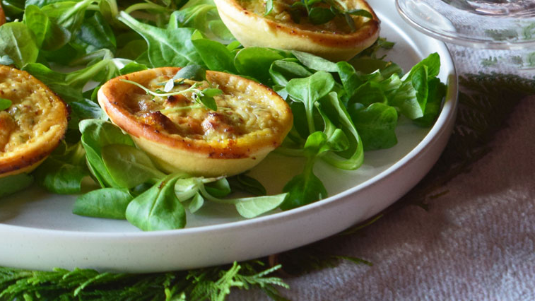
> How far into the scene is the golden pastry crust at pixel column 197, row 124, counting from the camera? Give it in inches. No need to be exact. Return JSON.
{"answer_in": 21}
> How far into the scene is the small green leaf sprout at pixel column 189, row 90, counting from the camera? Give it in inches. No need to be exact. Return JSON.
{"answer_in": 21}
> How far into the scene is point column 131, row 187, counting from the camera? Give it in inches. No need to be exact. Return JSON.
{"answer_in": 20}
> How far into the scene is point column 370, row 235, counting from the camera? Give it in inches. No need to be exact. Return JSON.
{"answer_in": 20}
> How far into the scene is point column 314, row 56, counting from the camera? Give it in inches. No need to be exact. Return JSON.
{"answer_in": 22}
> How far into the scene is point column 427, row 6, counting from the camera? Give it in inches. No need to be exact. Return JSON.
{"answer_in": 24}
